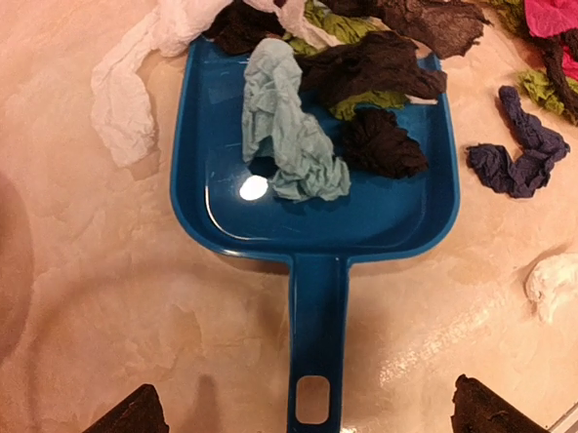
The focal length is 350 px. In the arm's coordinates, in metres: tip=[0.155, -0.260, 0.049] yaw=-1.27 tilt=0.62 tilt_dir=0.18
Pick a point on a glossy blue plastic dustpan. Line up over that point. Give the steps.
Glossy blue plastic dustpan: at (318, 211)
Going straight down, the gripper lands at: (303, 383)
Error right in the picture ~ 0.009 m
Error up in the picture ~ 0.067 m
Picture right, in the arm's axes = (cos(yaw), sin(yaw)) = (cos(-1.27), sin(-1.27)) = (0.296, -0.955)
Picture up, in the arm's axes = (-sin(yaw), cos(yaw)) = (0.955, 0.296)
Move = error right * picture right + error up * picture up = 0.009 * (0.296, -0.955) + 0.067 * (0.955, 0.296) = (0.067, 0.011) m
Goal = tip + move = (0.155, -0.260) + (0.067, 0.011) = (0.222, -0.249) m
Distance to move = sqrt(0.067**2 + 0.011**2) = 0.068 m
Lined up before the move (within 0.02 m)? 0.068 >= 0.02, so no
